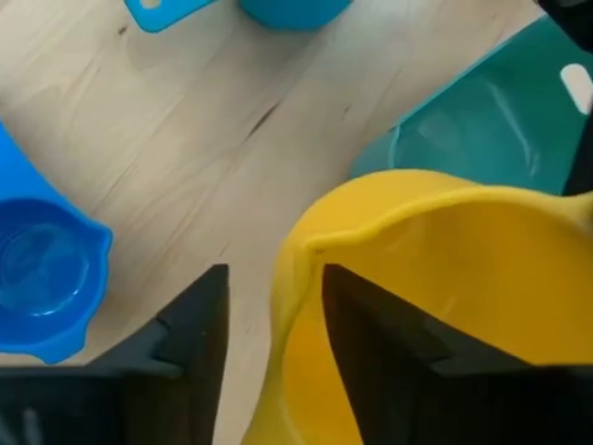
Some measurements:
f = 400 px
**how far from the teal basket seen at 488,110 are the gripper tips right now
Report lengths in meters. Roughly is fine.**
~0.23 m

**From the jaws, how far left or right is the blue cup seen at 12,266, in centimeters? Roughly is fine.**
Left by 12 cm

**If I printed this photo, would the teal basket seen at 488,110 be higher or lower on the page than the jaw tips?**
Higher

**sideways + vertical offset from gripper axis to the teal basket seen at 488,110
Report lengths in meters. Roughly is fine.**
Right by 0.15 m / up by 0.03 m

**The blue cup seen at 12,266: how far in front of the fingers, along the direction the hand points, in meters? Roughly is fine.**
~0.07 m

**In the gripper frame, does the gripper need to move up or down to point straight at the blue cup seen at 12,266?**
Down

